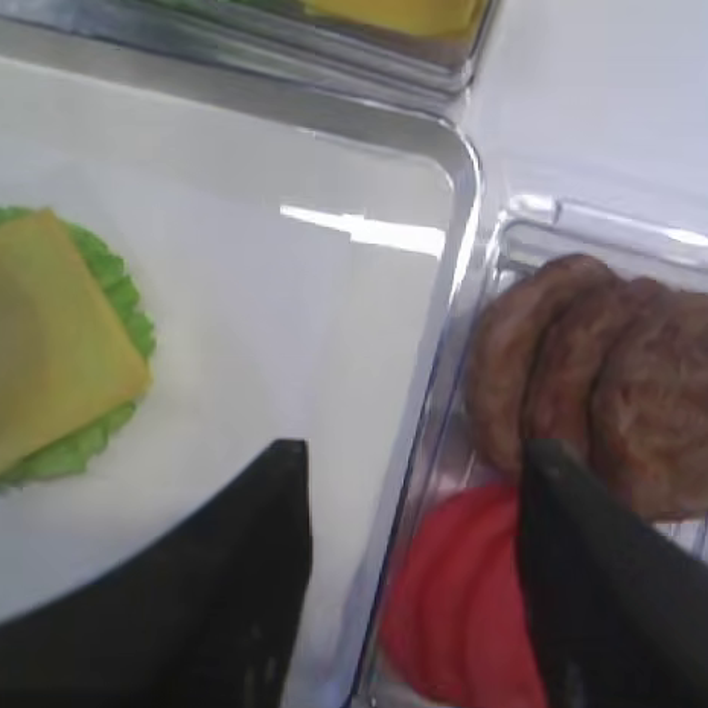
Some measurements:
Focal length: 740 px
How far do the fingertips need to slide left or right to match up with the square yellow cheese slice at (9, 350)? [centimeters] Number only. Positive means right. -14.6
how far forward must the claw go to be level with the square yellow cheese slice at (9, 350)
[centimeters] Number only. 14.8
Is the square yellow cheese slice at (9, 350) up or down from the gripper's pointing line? down
